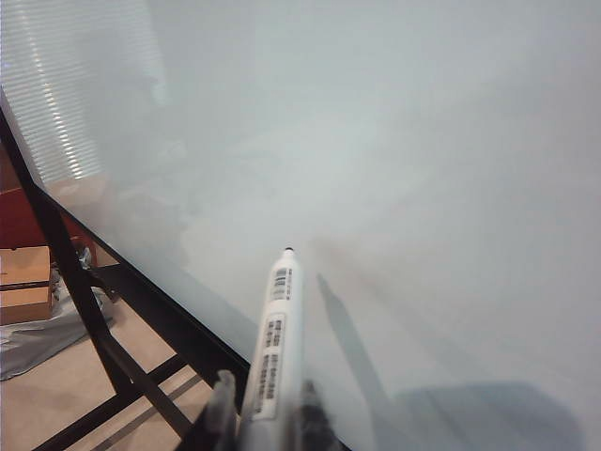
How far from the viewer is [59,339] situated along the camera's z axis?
2.13m

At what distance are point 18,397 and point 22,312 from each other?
388 millimetres

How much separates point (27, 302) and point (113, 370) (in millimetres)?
615

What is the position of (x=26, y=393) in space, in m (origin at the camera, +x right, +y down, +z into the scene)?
(-1.280, 0.775, 1.959)

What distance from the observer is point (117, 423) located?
176.3 cm

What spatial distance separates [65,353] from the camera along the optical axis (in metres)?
2.17

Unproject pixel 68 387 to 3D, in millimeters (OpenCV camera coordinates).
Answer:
(-1100, 756, 1984)

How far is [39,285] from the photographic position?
199.6 cm

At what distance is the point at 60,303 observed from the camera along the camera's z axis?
82.63 inches

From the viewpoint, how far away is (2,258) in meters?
1.94

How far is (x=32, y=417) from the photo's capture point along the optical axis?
72.38 inches

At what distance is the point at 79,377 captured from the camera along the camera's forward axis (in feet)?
6.69

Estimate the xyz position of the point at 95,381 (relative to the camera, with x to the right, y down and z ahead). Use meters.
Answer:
(-0.983, 0.737, 2.005)

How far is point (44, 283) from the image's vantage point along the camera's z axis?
2.01 meters

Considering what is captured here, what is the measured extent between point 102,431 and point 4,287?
79.2 centimetres
